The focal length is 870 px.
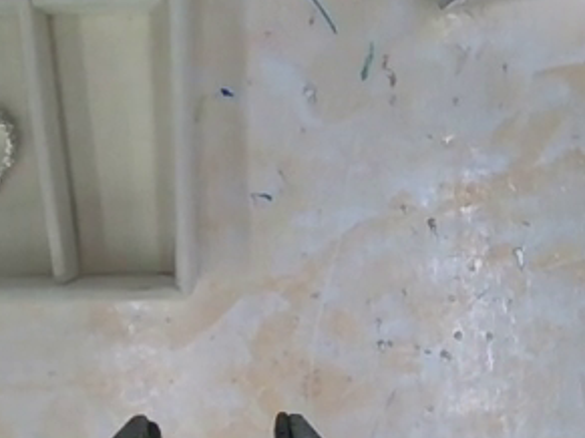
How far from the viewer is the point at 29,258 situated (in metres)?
0.27

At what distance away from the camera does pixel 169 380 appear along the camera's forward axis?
0.28 metres

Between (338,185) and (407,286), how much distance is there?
39 mm

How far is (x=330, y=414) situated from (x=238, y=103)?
4.13 inches

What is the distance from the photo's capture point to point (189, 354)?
0.918 feet

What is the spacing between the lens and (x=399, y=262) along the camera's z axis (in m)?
0.28

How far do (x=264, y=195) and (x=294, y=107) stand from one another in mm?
29

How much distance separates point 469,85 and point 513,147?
0.02 metres

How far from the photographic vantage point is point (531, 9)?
0.915 feet

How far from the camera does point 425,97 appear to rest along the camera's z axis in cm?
27.9

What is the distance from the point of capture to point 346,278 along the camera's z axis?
0.922ft

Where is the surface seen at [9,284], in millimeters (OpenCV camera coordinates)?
(-87, 20, 262)

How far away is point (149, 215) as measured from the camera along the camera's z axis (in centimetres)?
27.5

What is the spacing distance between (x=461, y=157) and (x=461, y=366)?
0.221 feet

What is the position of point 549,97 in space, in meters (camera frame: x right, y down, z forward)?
(0.080, -0.037, 0.281)

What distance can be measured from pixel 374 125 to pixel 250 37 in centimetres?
4.7

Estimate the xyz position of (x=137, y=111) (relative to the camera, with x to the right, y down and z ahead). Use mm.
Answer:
(-48, -33, 273)

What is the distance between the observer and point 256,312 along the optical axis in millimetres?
280
